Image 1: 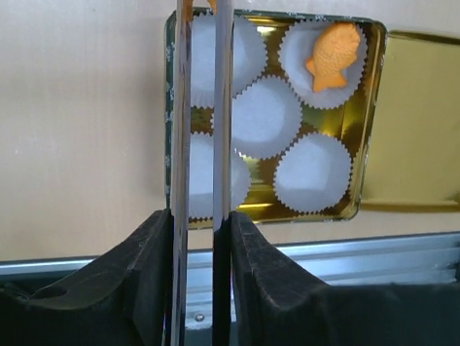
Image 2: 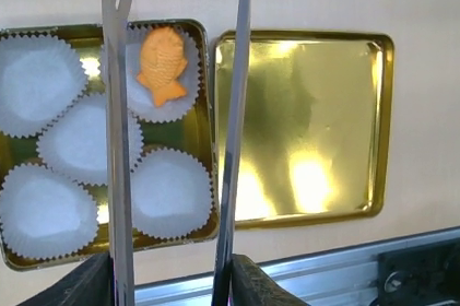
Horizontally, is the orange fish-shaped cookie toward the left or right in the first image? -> Right.
